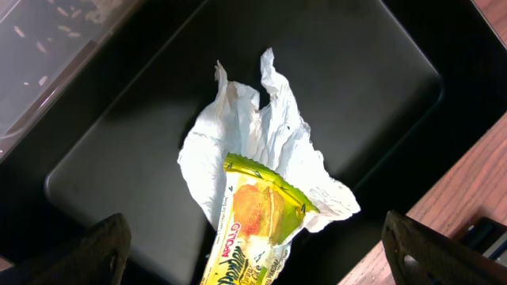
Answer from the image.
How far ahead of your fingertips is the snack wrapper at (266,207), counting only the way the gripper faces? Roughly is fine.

4 cm along the approach axis.

